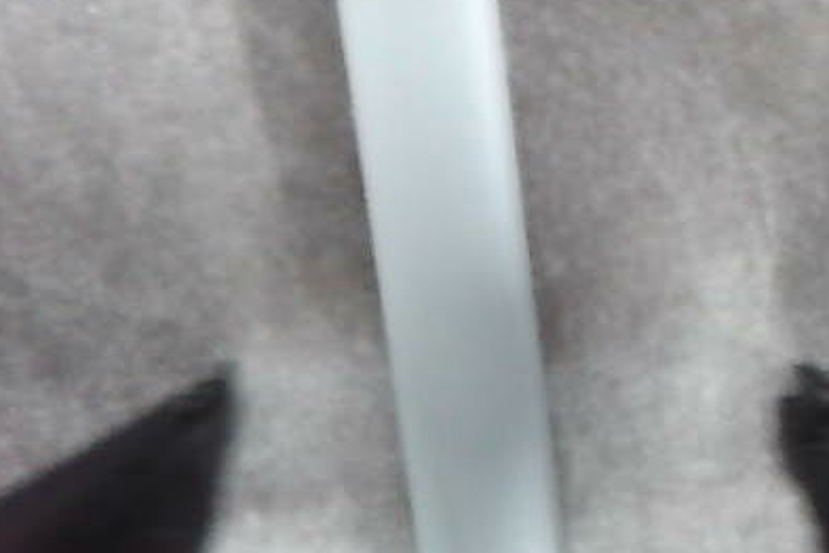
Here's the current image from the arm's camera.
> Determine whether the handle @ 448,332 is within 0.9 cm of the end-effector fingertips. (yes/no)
no
